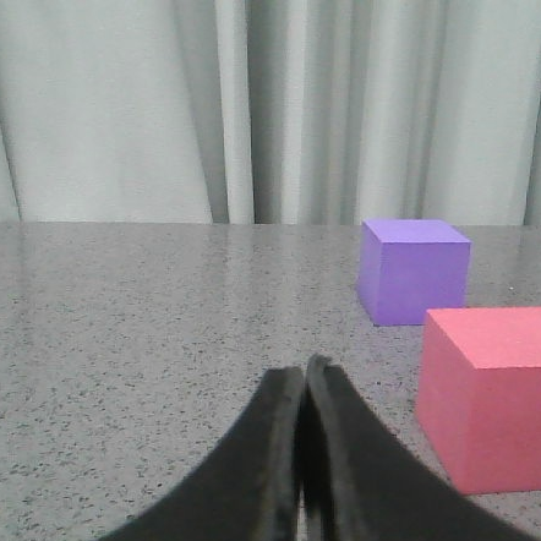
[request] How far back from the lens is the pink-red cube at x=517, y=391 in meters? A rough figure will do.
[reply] 0.24 m
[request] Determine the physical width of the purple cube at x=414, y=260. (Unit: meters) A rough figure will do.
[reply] 0.08 m
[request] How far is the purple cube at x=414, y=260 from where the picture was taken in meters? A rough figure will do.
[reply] 0.39 m
